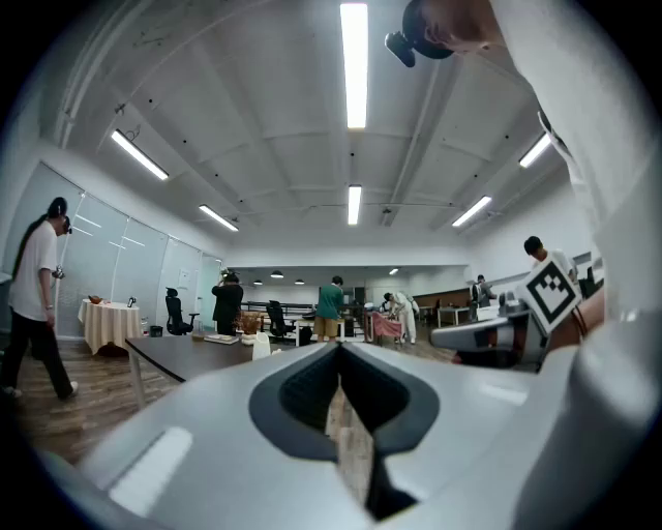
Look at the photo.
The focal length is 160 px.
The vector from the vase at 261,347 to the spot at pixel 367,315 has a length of 3.61 metres.
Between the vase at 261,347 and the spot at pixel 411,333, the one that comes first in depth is the vase at 261,347.
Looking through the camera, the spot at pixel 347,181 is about 3.01 metres away.
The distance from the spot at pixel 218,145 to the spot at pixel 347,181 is 2.59 metres.
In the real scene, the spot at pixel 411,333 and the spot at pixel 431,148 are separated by 3.89 metres, point to point.
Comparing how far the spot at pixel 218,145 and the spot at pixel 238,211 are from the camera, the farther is the spot at pixel 238,211.
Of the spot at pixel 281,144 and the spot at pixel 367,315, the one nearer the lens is the spot at pixel 281,144.
